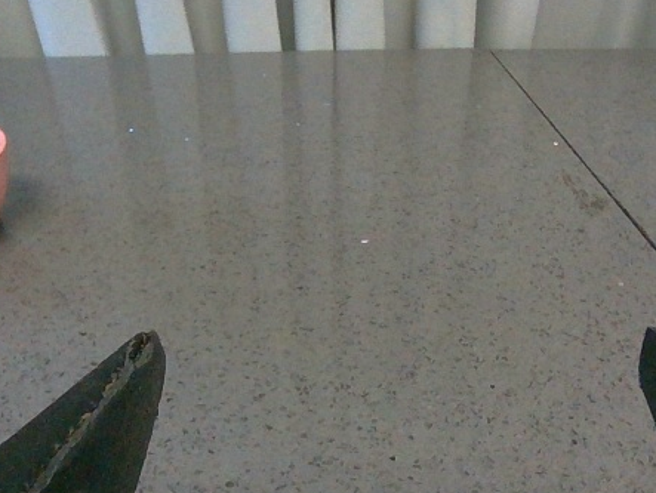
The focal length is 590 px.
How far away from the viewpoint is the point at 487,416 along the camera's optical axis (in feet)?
0.799

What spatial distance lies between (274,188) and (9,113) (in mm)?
311

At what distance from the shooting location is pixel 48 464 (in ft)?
0.229

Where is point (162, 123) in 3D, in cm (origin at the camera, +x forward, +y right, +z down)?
(52.2, -14.8, -11.0)

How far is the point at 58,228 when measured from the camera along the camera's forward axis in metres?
0.372

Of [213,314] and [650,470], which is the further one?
[213,314]

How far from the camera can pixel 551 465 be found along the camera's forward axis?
0.224 metres

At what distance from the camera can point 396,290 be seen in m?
0.314

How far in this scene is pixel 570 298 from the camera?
0.306 metres

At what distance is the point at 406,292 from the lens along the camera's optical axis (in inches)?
12.31

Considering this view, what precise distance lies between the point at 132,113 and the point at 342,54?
26.6cm

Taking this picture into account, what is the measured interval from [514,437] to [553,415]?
0.021 metres

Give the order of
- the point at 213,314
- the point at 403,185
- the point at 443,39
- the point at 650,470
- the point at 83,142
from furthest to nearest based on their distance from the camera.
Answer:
the point at 443,39, the point at 83,142, the point at 403,185, the point at 213,314, the point at 650,470

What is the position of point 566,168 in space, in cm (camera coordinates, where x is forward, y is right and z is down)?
(43.3, 17.8, -5.9)

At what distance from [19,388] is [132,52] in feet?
1.895

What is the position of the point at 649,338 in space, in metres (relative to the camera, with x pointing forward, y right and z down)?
(0.100, 0.055, 0.016)

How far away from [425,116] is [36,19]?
492mm

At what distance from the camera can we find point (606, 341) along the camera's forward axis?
279mm

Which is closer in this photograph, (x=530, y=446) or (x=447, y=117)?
(x=530, y=446)

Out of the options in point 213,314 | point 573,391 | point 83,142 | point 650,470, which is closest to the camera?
point 650,470

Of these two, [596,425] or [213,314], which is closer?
[596,425]

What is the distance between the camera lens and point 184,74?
0.635 m

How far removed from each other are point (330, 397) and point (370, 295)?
0.236ft
